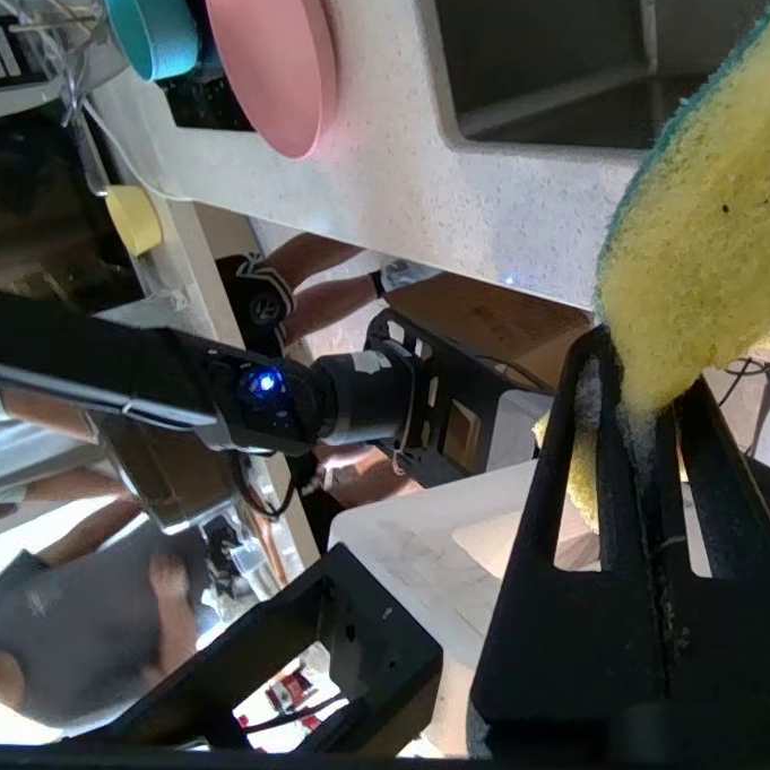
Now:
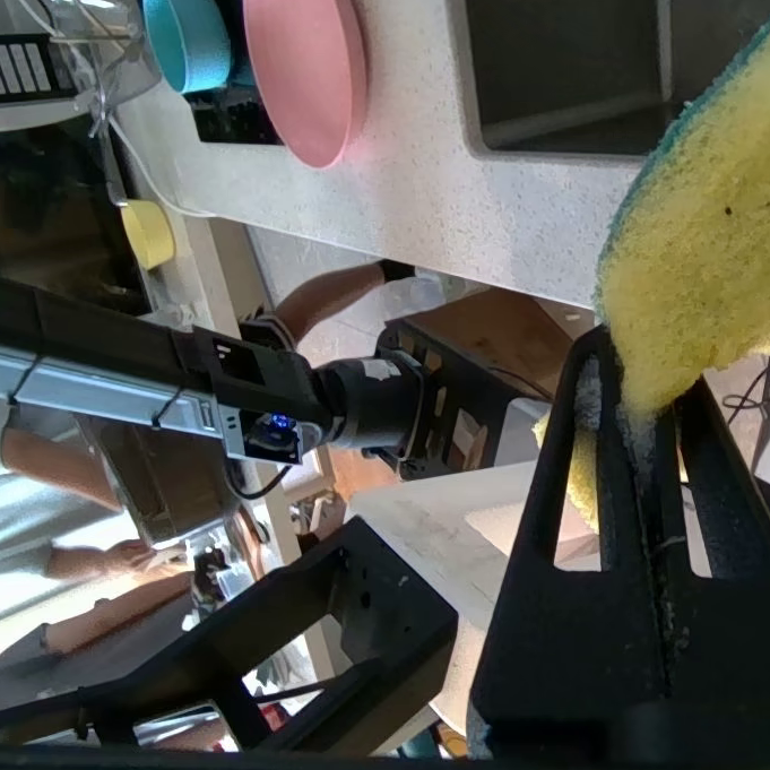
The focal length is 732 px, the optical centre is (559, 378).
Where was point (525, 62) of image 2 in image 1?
[499, 42]
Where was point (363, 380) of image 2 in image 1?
[353, 375]
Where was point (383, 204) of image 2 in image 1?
[362, 194]
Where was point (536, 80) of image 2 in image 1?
[512, 60]
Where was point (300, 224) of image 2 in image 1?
[281, 212]
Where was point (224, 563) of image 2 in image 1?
[237, 540]
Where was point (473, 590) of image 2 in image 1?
[458, 620]
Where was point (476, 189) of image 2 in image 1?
[454, 181]
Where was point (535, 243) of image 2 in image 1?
[517, 238]
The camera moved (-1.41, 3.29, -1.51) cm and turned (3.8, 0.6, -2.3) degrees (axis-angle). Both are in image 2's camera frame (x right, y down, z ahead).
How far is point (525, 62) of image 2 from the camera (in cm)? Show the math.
In image 1: (499, 42)
Lens distortion: small
Corrected for the turn = (499, 42) rotated by (-3.8, -0.6, 2.3) degrees = (505, 97)
Parallax in y = 97 - 62 = 35 px
Pixels from centre = 97 - 378 = -281 px
Depth = (focal length × move down - pixels from centre × move ahead) / parallax = (732 × 3.29 - (-281) × (-1.51)) / 35 = (2408.28 - 424.31) / 35 = 1983.97 / 35 = 56.7 cm
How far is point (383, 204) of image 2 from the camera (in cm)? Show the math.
In image 1: (362, 194)
Lens distortion: small
Corrected for the turn = (362, 194) rotated by (-3.8, -0.6, 2.3) degrees = (363, 237)
Parallax in y = 237 - 204 = 33 px
Pixels from centre = 237 - 378 = -141 px
Depth = (focal length × move down - pixels from centre × move ahead) / parallax = (732 × 3.29 - (-141) × (-1.51)) / 33 = (2408.28 - 212.91) / 33 = 2195.37 / 33 = 66.5 cm
